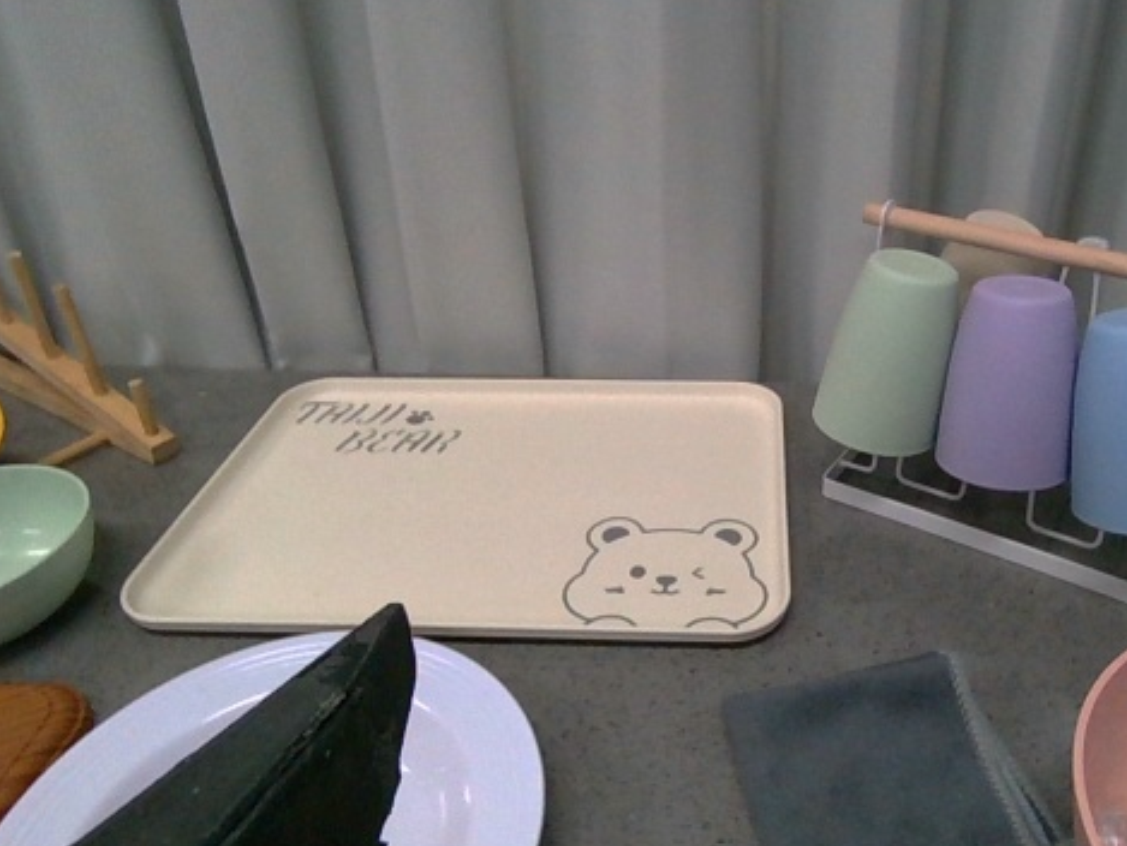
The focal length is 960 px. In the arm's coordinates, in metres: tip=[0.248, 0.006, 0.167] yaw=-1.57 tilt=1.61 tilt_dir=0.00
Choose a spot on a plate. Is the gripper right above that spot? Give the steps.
Plate: at (464, 820)
Where the gripper would land: below the image
Offset right in the image: about -0.119 m
Offset up in the image: about 0.198 m
Image right, in the arm's axes = (cos(yaw), sin(yaw)) = (cos(-1.57), sin(-1.57)) = (0.001, -1.000)
Image up, in the arm's axes = (-sin(yaw), cos(yaw)) = (1.000, 0.001)
Move = offset right * image right + offset up * image up = -0.119 * (0.001, -1.000) + 0.198 * (1.000, 0.001) = (0.198, 0.119) m
Target = tip + move = (0.248, 0.006) + (0.198, 0.119) = (0.446, 0.125) m
Distance to move = sqrt(0.198^2 + 0.119^2) = 0.231 m
Lined up (within 0.02 m)? 0.231 >= 0.02, so no
